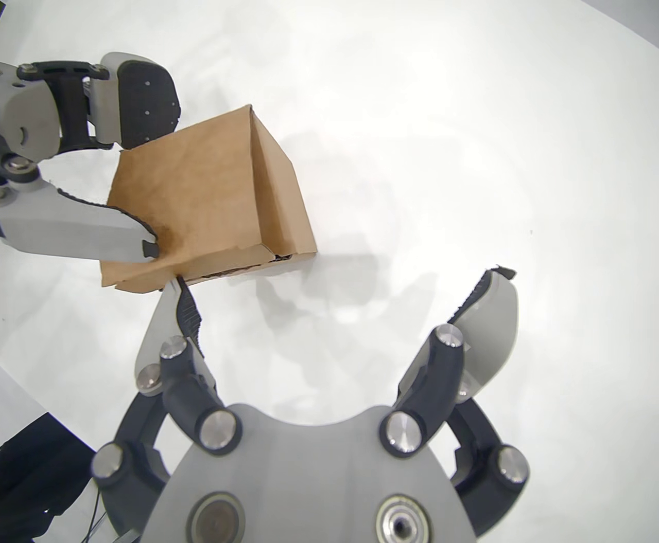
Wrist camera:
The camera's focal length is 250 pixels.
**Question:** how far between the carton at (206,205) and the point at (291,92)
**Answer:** 147 mm

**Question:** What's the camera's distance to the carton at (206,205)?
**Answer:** 104 mm

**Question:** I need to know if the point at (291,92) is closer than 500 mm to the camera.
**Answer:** Yes

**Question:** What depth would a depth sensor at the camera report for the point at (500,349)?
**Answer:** 71 mm

